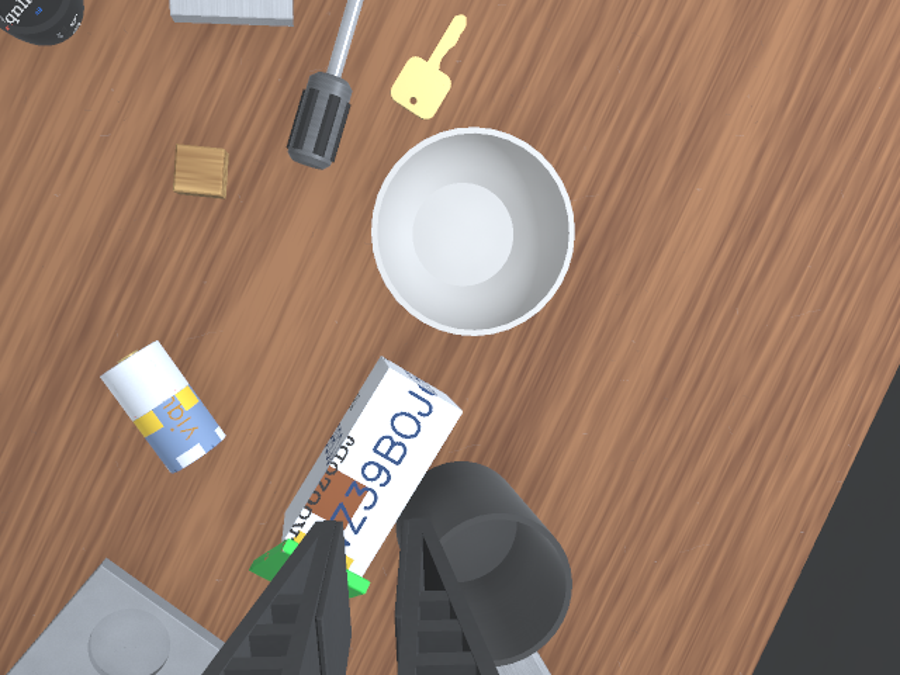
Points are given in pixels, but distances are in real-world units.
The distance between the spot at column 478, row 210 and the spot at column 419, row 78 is 8 cm.
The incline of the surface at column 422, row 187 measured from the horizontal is 39 deg.
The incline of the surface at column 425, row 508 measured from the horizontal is 90 deg.
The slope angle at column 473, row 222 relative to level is 0 deg.
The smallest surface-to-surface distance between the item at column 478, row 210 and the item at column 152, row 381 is 11 cm.
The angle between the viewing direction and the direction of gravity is 11 deg.
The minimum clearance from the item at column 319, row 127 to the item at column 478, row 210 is 3 cm.
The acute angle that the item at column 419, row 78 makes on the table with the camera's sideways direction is 59 deg.
